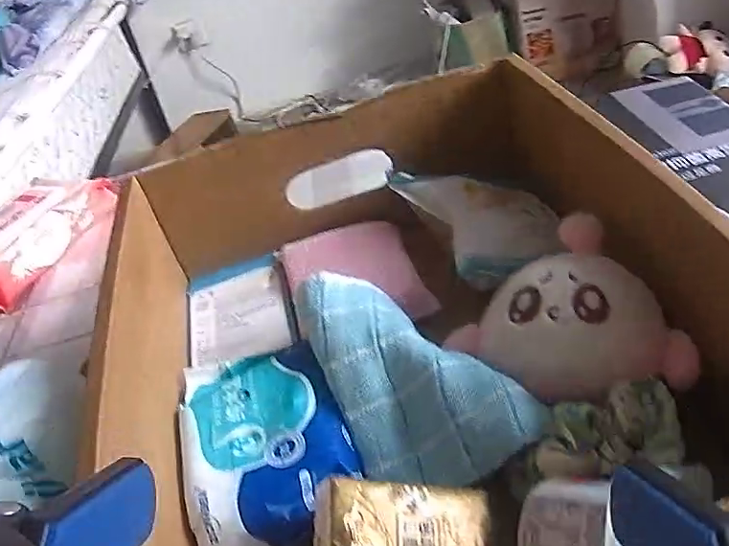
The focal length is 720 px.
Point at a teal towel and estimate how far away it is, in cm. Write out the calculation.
Location: (430, 417)
Edges: (359, 450), (433, 343)
Apparent size = √((433 − 359)² + (450 − 343)²) = 130 px
Actual size ≈ 6.5 cm
Distance from the camera = focal length × actual size ÷ apparent size = 720 × 6.5 ÷ 130 = 36.0 cm
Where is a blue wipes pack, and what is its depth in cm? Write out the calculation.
Location: (261, 425)
Edges: (185, 488), (353, 447)
Apparent size = √((353 − 185)² + (488 − 447)²) = 173 px
Actual size ≈ 8.7 cm
Distance from the camera = focal length × actual size ÷ apparent size = 720 × 8.7 ÷ 173 = 36.2 cm
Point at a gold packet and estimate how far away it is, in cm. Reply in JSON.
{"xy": [388, 542], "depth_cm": 28.5}
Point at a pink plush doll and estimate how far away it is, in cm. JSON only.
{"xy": [569, 326], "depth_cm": 33.4}
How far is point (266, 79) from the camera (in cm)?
211.6
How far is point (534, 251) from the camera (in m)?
0.435
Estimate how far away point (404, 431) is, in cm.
35.2
